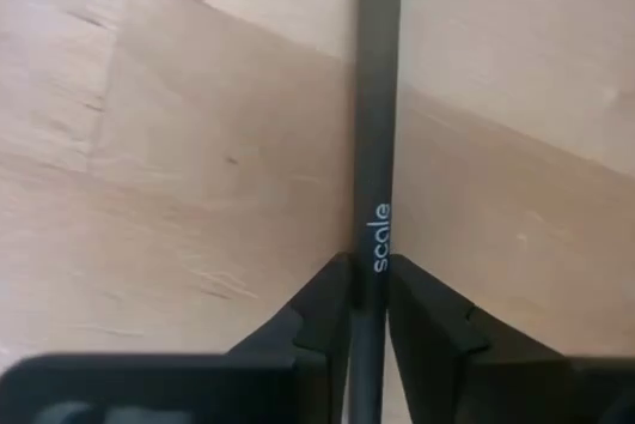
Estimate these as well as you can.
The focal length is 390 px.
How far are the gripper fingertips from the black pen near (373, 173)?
approx. 3 centimeters
